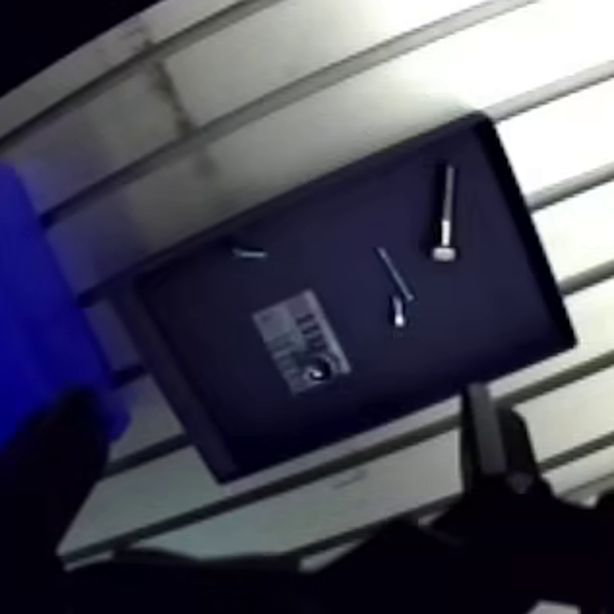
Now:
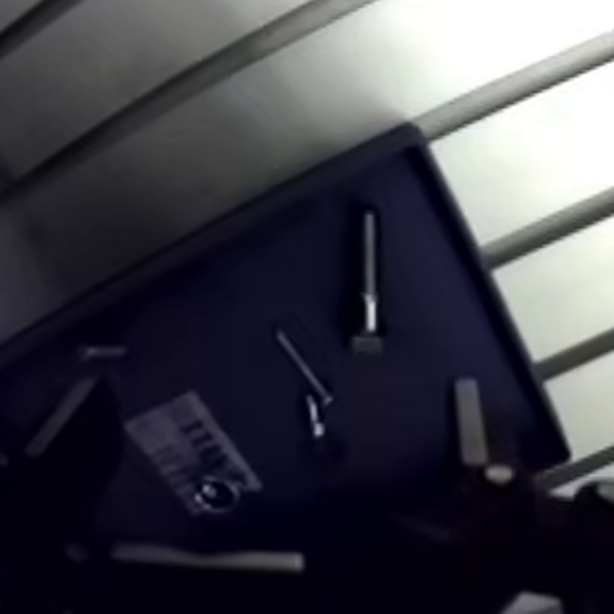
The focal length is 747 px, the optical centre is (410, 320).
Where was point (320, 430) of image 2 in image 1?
[401, 321]
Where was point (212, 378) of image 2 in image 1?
[327, 280]
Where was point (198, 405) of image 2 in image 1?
[312, 301]
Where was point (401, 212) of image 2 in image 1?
[472, 168]
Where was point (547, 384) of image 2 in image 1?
[565, 298]
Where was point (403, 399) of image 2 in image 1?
[462, 303]
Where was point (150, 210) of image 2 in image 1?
[296, 156]
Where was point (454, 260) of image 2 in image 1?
[505, 204]
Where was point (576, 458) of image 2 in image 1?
[580, 360]
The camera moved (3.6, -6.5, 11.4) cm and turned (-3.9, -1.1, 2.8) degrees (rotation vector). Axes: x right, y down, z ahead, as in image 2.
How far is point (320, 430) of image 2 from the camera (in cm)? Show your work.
Same point in image 1: (401, 321)
Lens distortion: small
Without the rotation = (401, 321) rotated by (3.9, 1.1, -2.8) degrees = (414, 270)
Disparity in y = 270 - 430 = -160 px
Pixels from centre = 270 - 320 = -50 px
Depth = (focal length * move down - pixels from centre * move ahead) / disparity = (747 * (-6.5) - (-50) * 11.4) / (-160) = (-4855.5 - (-570)) / (-160) = -4285.5 / (-160) = 26.8 cm
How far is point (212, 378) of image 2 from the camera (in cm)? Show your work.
Same point in image 1: (327, 280)
Lens distortion: too large to triangulate
Depth: about 26.6 cm
